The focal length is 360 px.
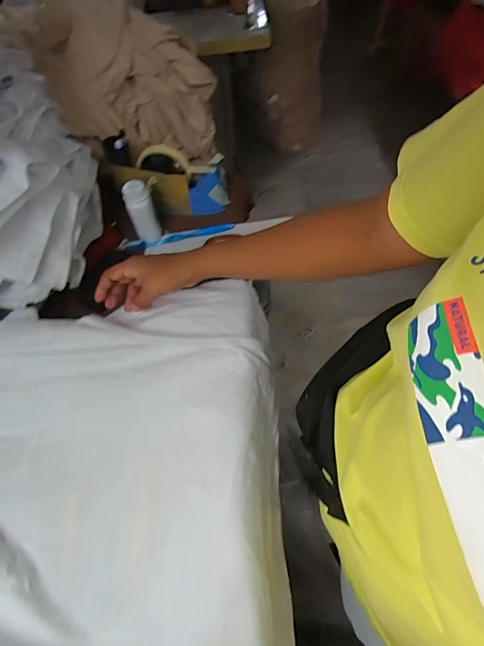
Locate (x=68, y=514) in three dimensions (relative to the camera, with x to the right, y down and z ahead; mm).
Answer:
(-196, 216, 413)

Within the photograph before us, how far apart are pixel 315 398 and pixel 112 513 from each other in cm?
26.7

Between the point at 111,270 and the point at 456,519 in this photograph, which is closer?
the point at 456,519

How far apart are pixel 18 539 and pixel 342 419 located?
36.6 centimetres

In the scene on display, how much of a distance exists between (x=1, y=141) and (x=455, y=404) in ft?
1.675

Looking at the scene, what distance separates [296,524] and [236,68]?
1.547m

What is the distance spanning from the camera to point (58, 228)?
0.482m

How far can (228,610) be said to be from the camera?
363 millimetres

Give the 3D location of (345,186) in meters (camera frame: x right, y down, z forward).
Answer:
(0.489, -0.644, 1.718)

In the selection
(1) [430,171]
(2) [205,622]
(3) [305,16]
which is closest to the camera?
(1) [430,171]

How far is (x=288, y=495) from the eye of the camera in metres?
0.846

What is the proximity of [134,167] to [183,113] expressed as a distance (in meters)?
0.210

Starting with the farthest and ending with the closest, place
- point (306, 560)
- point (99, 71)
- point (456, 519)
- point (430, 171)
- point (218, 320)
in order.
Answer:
1. point (306, 560)
2. point (99, 71)
3. point (218, 320)
4. point (430, 171)
5. point (456, 519)

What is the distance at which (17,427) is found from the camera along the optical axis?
1.407 ft

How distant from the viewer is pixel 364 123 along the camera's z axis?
186.5 cm

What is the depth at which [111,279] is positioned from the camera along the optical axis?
0.481 meters

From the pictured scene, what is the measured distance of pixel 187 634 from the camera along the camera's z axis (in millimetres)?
351

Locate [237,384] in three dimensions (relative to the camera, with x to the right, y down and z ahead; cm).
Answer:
(-0.6, 8.1, 48.0)

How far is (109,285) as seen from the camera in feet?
1.595

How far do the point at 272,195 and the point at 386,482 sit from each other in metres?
1.616

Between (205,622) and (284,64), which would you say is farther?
(284,64)

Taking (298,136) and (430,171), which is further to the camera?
(298,136)

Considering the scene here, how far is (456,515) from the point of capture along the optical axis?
17.9cm
